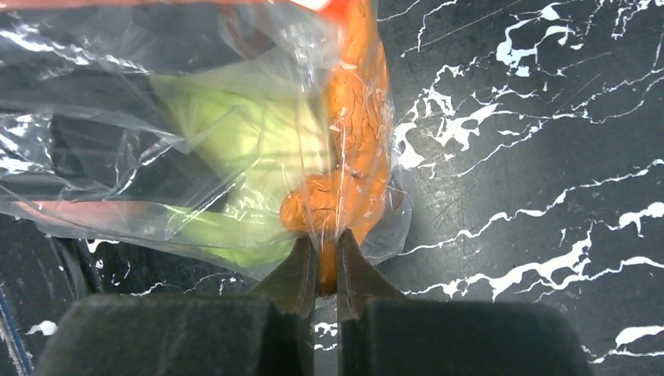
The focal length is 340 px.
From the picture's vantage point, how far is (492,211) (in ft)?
0.68

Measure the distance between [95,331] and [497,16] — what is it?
0.23 m

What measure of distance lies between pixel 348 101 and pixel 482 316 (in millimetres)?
115

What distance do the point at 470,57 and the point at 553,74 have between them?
0.156ft

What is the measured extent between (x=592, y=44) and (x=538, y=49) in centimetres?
2.8

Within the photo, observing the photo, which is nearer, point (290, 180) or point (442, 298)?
point (290, 180)

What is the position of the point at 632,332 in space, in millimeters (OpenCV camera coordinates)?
(179, 84, 201)

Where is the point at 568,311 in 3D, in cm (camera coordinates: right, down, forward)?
(14.4, 7.3, 20.5)

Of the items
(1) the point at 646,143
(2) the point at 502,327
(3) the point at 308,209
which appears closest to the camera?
(2) the point at 502,327

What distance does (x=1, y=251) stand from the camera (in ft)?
0.88

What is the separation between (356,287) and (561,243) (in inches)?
6.97

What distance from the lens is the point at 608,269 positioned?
19.9 centimetres

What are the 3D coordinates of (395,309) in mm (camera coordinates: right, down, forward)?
(6, 12, 34)

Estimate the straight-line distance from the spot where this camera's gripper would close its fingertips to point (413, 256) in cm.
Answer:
8.9

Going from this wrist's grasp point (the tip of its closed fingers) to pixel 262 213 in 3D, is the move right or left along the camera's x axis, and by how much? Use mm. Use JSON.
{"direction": "left", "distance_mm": 28}

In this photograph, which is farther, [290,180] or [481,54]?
[481,54]

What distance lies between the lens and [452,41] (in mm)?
200

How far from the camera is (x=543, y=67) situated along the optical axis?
19.4 centimetres

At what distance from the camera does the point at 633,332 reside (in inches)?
7.90

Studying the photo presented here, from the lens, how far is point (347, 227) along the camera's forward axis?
0.13 metres

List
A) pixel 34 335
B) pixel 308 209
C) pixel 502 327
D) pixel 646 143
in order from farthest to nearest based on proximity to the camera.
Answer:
pixel 34 335
pixel 646 143
pixel 308 209
pixel 502 327

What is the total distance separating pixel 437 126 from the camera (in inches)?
8.12

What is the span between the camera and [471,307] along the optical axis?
0.110 feet

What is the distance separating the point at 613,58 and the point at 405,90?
11.5cm

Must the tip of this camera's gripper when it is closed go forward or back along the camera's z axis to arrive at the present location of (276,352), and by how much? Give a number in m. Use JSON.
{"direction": "back", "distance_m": 0.104}

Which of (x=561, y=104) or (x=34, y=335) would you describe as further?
(x=34, y=335)

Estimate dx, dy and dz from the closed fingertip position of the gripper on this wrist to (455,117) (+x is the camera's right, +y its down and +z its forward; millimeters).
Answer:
(76, -64, 55)
